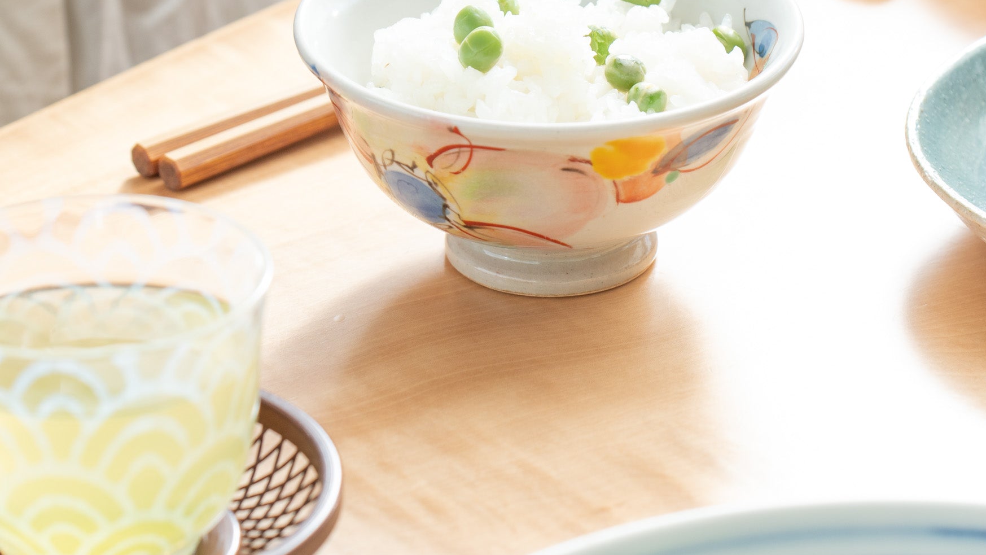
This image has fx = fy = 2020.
| the cooked white rice observed depth | 47.2 centimetres |
| the bowl rim @ (551,129) observed depth | 44.0 centimetres |
| the wooden chopstick @ (319,114) observed depth | 55.6 centimetres |
| the spot at (936,345) observed depth | 46.9 centimetres |
| the spot at (176,153) observed depth | 53.8 centimetres |
| the spot at (955,295) observed depth | 48.6 centimetres |
